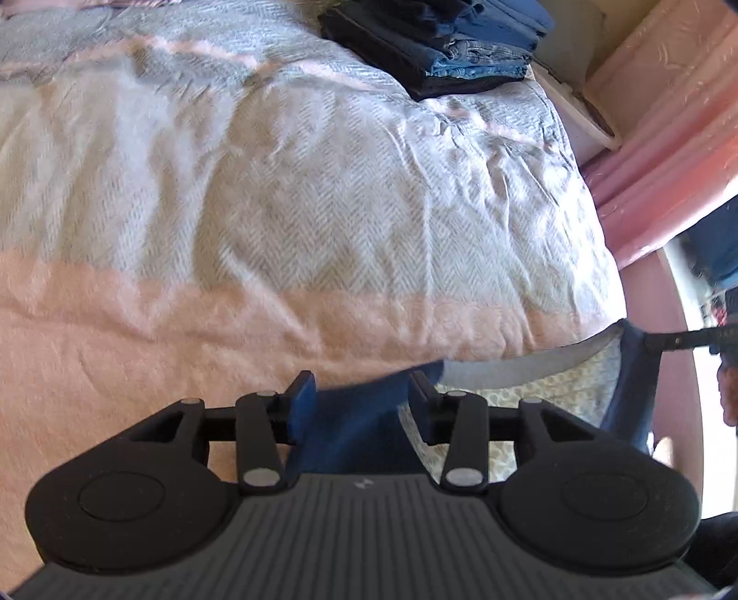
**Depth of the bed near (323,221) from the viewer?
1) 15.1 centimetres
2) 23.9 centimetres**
2)

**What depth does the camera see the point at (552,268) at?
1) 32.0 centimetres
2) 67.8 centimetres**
1)

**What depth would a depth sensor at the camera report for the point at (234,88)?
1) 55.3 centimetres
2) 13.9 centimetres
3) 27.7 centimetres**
3)

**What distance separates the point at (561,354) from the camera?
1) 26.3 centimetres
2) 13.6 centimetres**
1)

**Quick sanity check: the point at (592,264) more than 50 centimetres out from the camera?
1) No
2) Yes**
1)

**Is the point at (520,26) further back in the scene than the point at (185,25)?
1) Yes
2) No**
1)

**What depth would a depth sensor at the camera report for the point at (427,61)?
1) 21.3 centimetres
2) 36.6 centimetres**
2)

